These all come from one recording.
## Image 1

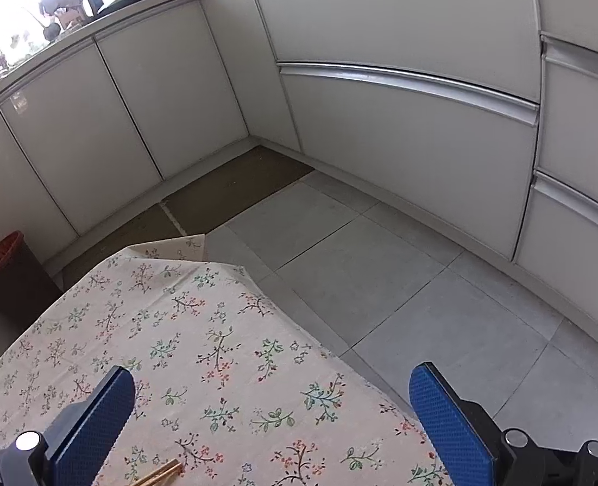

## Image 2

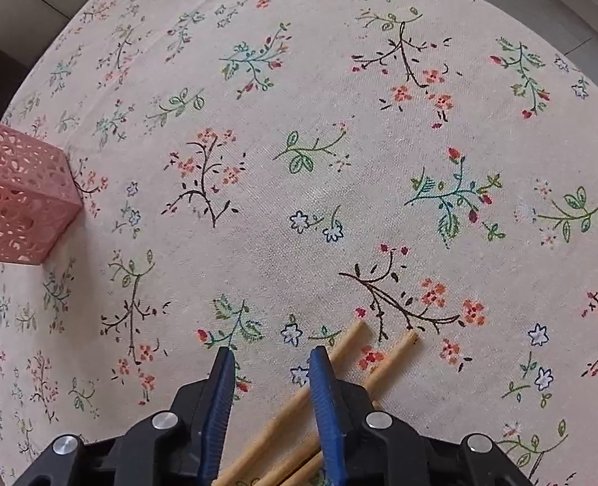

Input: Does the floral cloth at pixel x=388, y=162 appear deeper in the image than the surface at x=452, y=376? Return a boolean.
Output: True
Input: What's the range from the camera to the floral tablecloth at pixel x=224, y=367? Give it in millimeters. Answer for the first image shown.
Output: Around 356 mm
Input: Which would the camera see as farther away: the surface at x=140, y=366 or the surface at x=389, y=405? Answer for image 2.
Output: The surface at x=140, y=366
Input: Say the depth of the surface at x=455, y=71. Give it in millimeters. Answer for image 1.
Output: Around 463 mm
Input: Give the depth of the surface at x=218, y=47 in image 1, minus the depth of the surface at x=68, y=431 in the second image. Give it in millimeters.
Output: 929 mm
